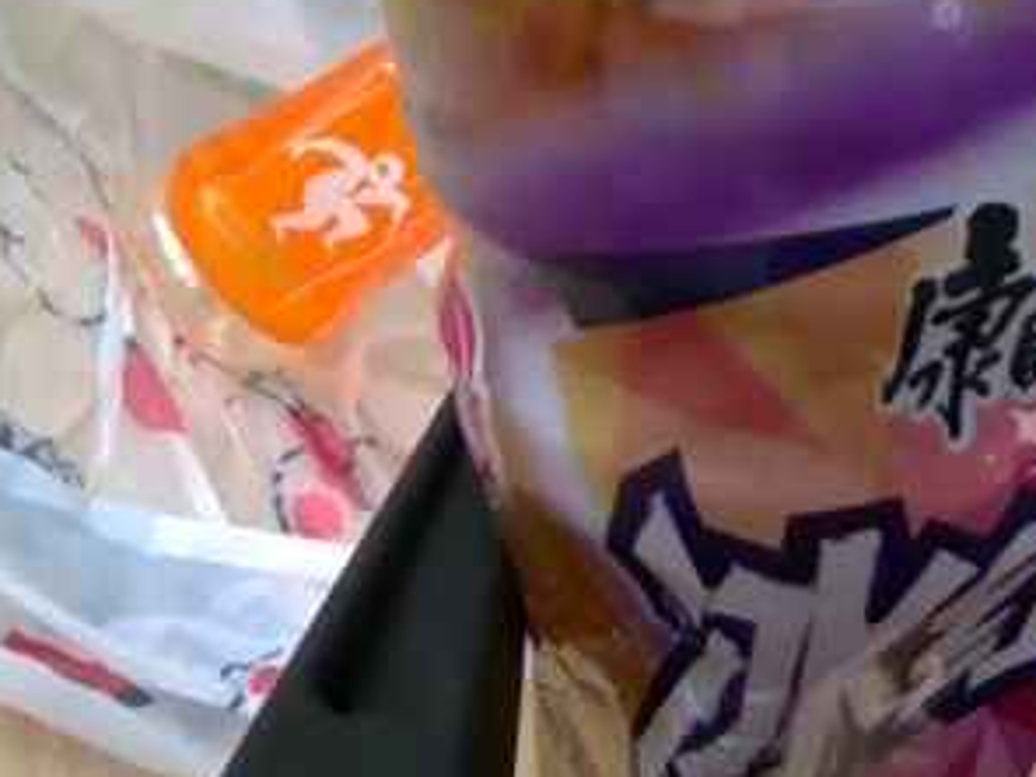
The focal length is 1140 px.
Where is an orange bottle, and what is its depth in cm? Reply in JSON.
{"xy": [295, 218], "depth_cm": 31.3}
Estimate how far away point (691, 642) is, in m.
0.078
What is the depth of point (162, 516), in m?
0.263
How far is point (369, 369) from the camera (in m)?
0.391
